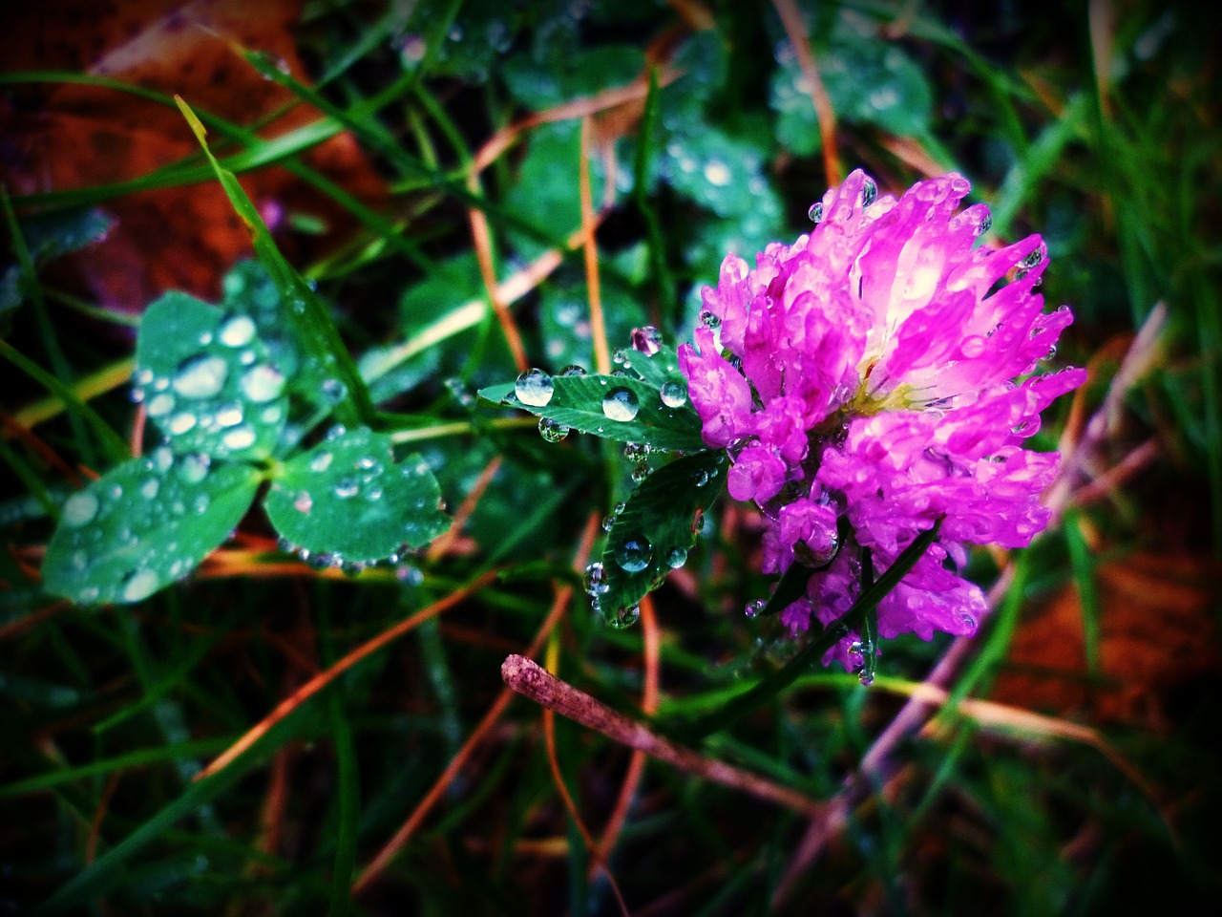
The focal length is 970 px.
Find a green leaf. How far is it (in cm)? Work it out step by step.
Position in the image: (297, 305)
Opposite edges: (178, 96), (363, 422)
Span in the image = √((363 - 178)² + (422 - 96)²) = 375 px
Physical span ≈ 2.4 cm
Distance from the camera = focal length · physical span / span in the image = 970 · 2.4 / 375 = 6.2 cm
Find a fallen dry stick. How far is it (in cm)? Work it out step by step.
Position in the image: (641, 735)
Opposite edges: (501, 669), (821, 813)
Span in the image = √((821 - 501)² + (813 - 669)²) = 351 px
Physical span ≈ 2.1 cm
Distance from the camera = focal length · physical span / span in the image = 970 · 2.1 / 351 = 5.8 cm
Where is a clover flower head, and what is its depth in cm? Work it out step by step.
Position in the image: (881, 397)
Opposite edges: (859, 170), (871, 650)
Span in the image = √((871 - 859)² + (650 - 170)²) = 480 px
Physical span ≈ 2.4 cm
Distance from the camera = focal length · physical span / span in the image = 970 · 2.4 / 480 = 4.8 cm
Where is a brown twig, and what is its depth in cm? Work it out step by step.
Position in the image: (476, 732)
Opposite edges: (359, 893), (594, 515)
Span in the image = √((594 - 359)² + (893 - 515)²) = 445 px
Physical span ≈ 3.3 cm
Distance from the camera = focal length · physical span / span in the image = 970 · 3.3 / 445 = 7.2 cm
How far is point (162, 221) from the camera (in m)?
0.076
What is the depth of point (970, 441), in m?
0.047
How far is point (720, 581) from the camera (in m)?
0.084
